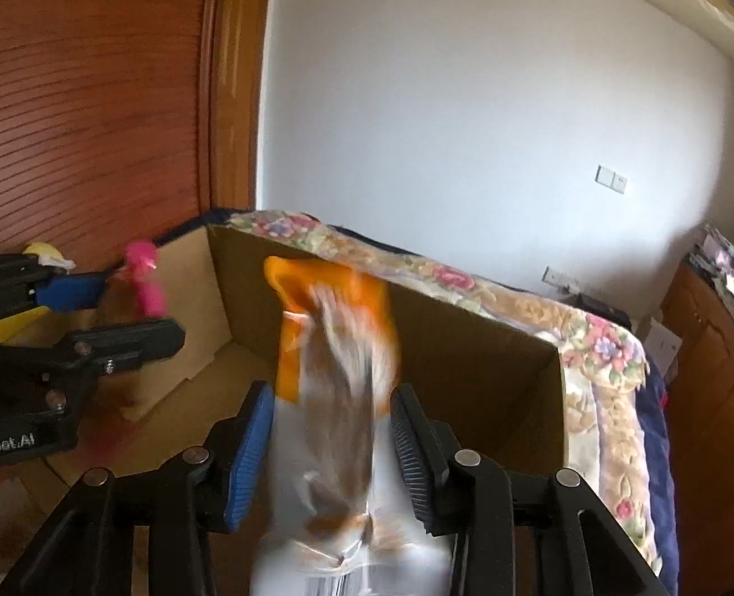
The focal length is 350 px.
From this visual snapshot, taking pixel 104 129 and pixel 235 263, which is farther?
pixel 104 129

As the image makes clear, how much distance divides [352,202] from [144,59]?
4.603 feet

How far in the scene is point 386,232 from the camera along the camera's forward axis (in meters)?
1.896

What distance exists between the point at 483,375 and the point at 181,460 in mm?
214

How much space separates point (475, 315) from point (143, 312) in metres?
0.194

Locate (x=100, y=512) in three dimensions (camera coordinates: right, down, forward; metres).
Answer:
(-0.052, 0.044, 0.044)

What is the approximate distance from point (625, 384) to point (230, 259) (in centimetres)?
99.5

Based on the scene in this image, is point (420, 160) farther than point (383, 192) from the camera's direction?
No

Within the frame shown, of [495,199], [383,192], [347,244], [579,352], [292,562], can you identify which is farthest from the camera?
[383,192]

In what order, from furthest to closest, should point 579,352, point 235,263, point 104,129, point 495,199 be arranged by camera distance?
point 495,199
point 579,352
point 104,129
point 235,263

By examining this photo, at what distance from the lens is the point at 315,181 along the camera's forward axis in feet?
6.247

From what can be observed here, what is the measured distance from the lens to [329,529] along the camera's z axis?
8.2 cm

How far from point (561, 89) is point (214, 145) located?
1464 millimetres

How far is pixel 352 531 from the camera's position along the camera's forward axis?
0.269 ft

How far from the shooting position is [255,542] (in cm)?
17.6

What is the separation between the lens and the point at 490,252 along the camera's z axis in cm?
171.7

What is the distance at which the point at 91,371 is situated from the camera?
8.5cm

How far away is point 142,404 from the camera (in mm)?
231

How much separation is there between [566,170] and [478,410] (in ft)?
5.121

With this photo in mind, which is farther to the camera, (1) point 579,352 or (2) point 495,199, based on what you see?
(2) point 495,199

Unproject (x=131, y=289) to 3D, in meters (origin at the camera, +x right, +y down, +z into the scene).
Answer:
(-0.107, -0.004, 0.132)

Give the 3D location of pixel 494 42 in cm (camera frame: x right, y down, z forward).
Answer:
(61.5, -115.6, 118.7)

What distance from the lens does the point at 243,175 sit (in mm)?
1840
